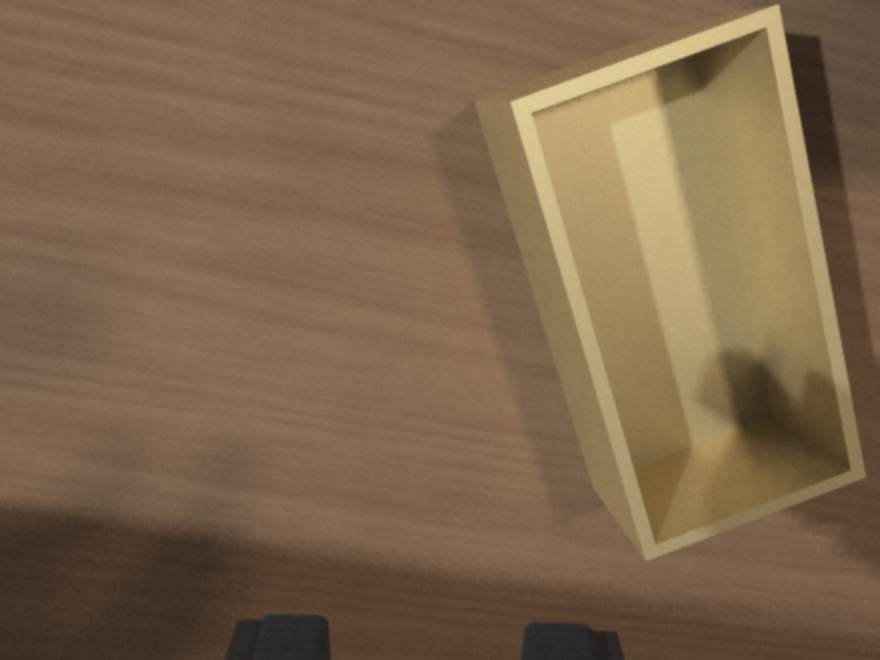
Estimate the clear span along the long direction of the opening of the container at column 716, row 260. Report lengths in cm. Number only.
13.1

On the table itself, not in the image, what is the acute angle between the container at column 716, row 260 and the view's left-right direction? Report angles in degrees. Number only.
71

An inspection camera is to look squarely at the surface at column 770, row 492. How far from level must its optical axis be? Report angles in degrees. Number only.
1

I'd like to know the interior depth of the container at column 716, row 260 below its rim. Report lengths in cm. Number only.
4.4

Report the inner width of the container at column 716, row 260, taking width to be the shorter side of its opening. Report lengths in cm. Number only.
6.3

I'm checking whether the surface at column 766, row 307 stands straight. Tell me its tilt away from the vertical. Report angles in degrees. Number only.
0

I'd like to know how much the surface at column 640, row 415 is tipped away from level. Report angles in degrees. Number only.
0

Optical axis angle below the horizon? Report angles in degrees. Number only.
72

